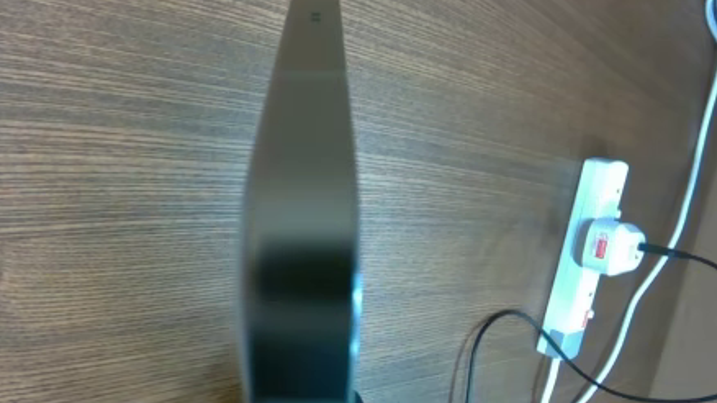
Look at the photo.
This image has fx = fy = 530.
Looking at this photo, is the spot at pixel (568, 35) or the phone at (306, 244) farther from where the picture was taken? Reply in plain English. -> In this photo, of the spot at pixel (568, 35) and the phone at (306, 244), the more distant one is the spot at pixel (568, 35).
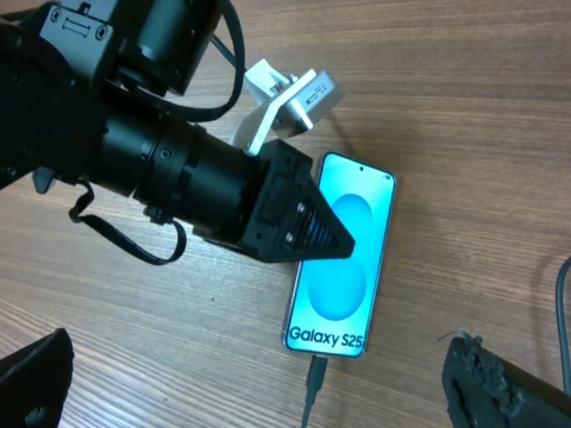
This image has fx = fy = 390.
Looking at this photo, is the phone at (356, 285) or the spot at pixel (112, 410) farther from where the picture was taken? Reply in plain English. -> In this photo, of the phone at (356, 285) and the spot at pixel (112, 410), the more distant one is the spot at pixel (112, 410).
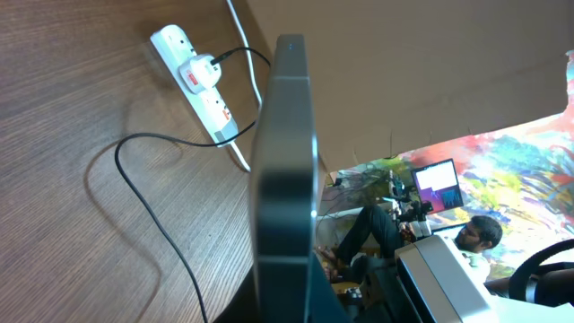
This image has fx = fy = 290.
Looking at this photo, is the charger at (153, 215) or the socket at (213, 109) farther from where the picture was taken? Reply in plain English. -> In this photo, of the charger at (153, 215) and the socket at (213, 109), the more distant one is the socket.
